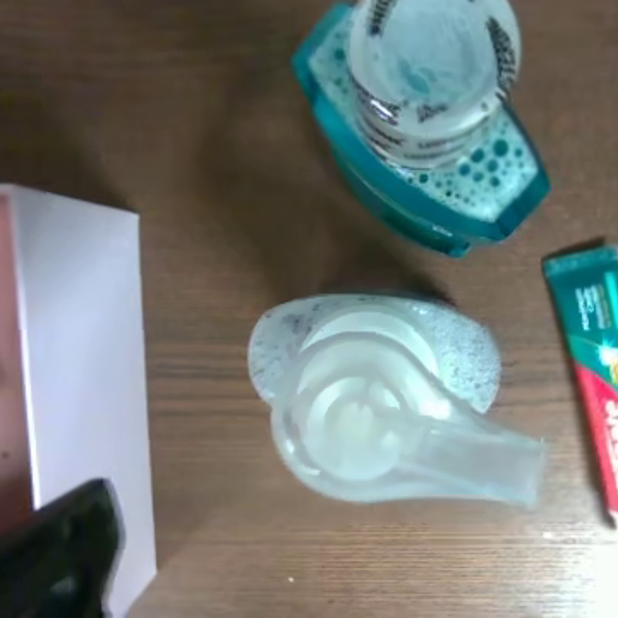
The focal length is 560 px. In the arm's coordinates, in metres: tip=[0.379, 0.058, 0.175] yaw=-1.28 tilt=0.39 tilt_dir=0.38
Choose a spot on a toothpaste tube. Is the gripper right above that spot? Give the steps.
Toothpaste tube: pixel (584, 273)
Where the gripper would land: (373, 478)
Gap right in the picture: about 0.093 m
Gap up in the picture: about 0.044 m
Picture right, in the arm's axes = (cos(yaw), sin(yaw)) = (cos(-1.28), sin(-1.28)) = (0.287, -0.958)
Picture up, in the arm's axes = (-sin(yaw), cos(yaw)) = (0.958, 0.287)
Move = gap right * picture right + gap up * picture up = 0.093 * (0.287, -0.958) + 0.044 * (0.958, 0.287) = (0.069, -0.076) m
Goal = tip + move = (0.379, 0.058) + (0.069, -0.076) = (0.448, -0.018) m
Distance to move = sqrt(0.069^2 + (-0.076)^2) = 0.103 m
Lined up (within 0.02 m)? 0.103 >= 0.02, so no
